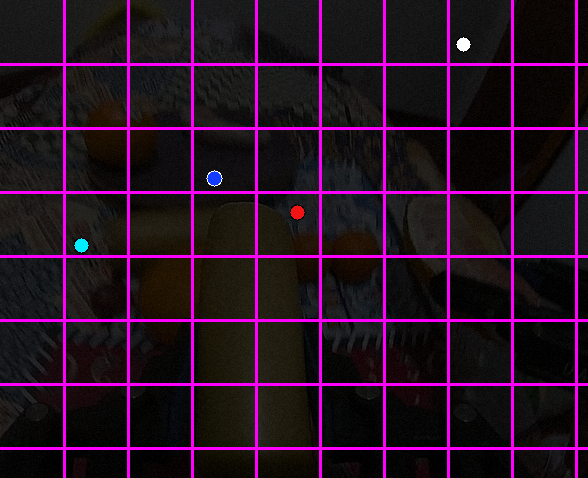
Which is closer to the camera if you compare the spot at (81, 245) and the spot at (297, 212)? The spot at (81, 245)
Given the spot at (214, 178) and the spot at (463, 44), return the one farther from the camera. The spot at (463, 44)
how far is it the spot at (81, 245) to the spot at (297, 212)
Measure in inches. About 6.7 in
